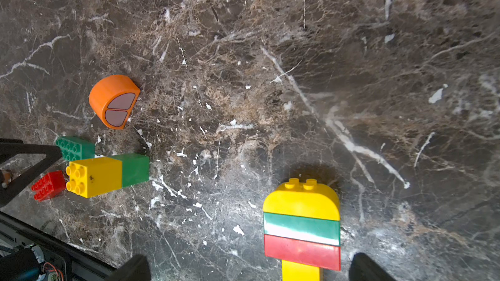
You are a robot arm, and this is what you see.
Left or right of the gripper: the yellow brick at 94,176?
From what I can see, left.
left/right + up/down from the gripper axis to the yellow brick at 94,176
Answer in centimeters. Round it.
Go 17 centimeters left and 4 centimeters down.
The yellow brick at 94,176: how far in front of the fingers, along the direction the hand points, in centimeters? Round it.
12 centimeters forward.
